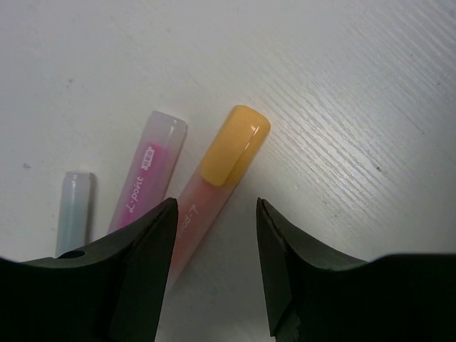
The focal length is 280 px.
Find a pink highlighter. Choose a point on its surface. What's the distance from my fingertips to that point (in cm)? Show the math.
Where the fingertips would meet: at (216, 206), depth ≈ 14.9 cm
Pink highlighter: at (164, 133), depth ≈ 15.6 cm
Ahead = object depth - fingertip depth = 15.6 - 14.9 = 0.7 cm
Right of the fingertips ≈ -3.0 cm
Down from the fingertips ≈ -4.0 cm
Distance = sqrt(ahead^2 + right^2 + down^2) = sqrt(0.7^2 + (-3.0)^2 + (-4.0)^2) = 5.0 cm
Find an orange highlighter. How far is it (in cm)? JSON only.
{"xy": [230, 154], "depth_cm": 14.5}
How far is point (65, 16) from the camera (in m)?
0.18
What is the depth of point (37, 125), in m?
0.18
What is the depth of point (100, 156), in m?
0.17
